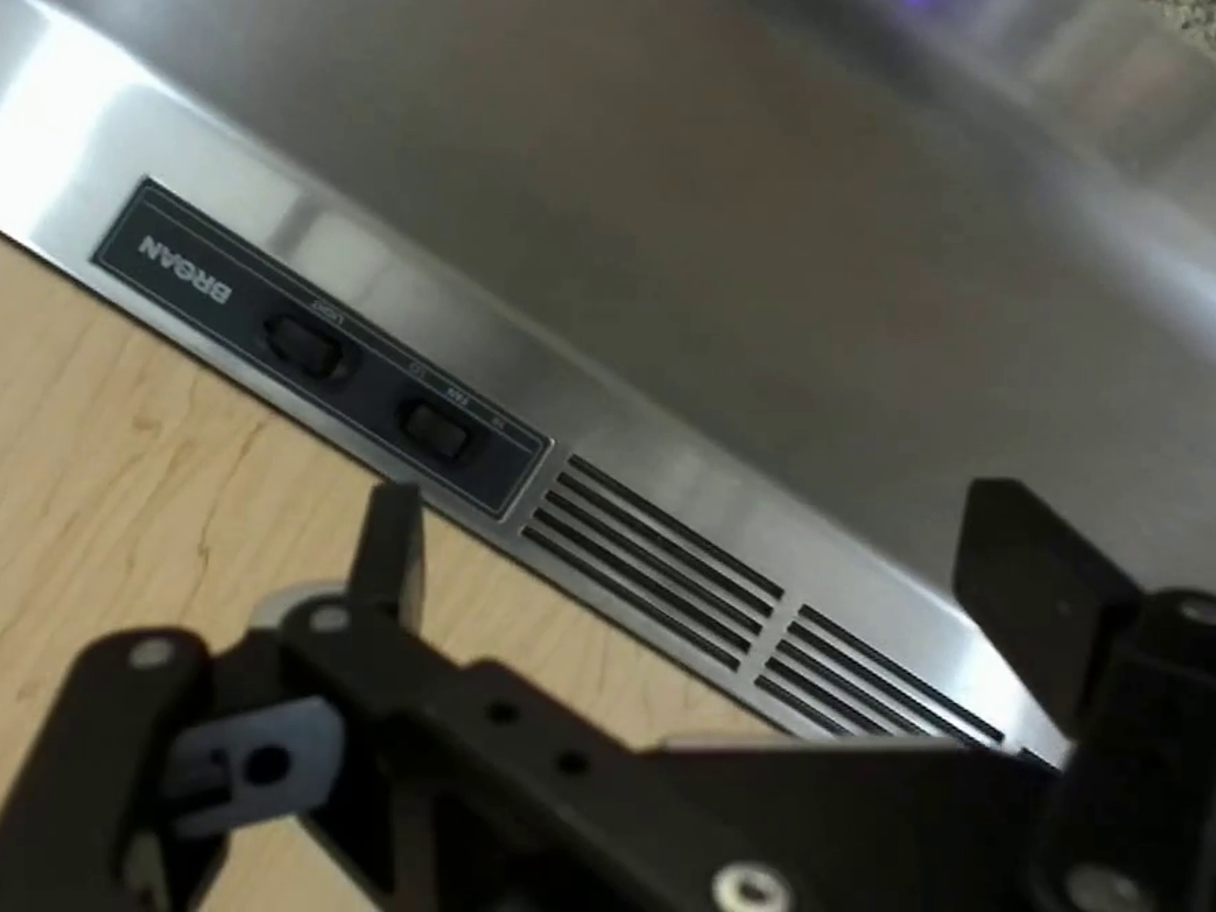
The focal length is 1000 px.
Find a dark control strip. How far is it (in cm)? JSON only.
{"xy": [374, 380], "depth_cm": 29.9}
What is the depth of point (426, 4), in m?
0.265
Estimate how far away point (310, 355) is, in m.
0.296
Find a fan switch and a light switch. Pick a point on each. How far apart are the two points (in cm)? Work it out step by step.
Fan switch: at (434, 432), depth ≈ 29.8 cm
Light switch: at (305, 346), depth ≈ 29.6 cm
Gap in the image plane ≈ 4.6 cm
Depth gap = 29.8 − 29.6 = 0.2 cm
Distance = √(gap in the image plane² + depth gap²) = √(4.6² + 0.2²) = 4.6 cm
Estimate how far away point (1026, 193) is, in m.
0.241
